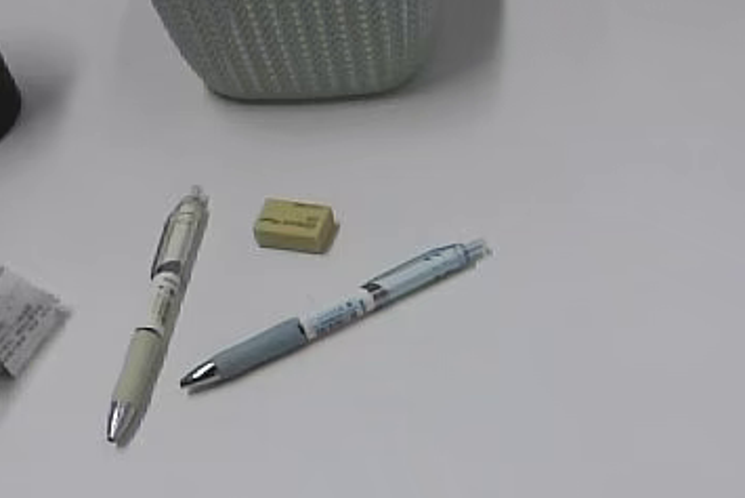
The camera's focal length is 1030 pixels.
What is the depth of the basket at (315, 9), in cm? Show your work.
True size: about 13.0 cm
Edge pixels: (158, 12), (433, 12)
Apparent size = 433 - 158 = 275 px
Distance from the camera = focal length * true size / apparent size = 1030 * 13.0 / 275 = 48.7 cm
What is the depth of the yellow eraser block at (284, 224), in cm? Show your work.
True size: about 3.5 cm
Edge pixels: (257, 221), (334, 231)
Apparent size = sqrt((334 - 257)^2 + (231 - 221)^2) = 78 px
Distance from the camera = focal length * true size / apparent size = 1030 * 3.5 / 78 = 46.2 cm
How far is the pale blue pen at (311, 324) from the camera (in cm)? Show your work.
True size: about 14.4 cm
Edge pixels: (182, 387), (483, 242)
Apparent size = sqrt((483 - 182)^2 + (387 - 242)^2) = 334 px
Distance from the camera = focal length * true size / apparent size = 1030 * 14.4 / 334 = 44.4 cm
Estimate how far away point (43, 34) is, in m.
0.581
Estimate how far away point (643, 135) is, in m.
0.504
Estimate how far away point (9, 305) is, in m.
0.421
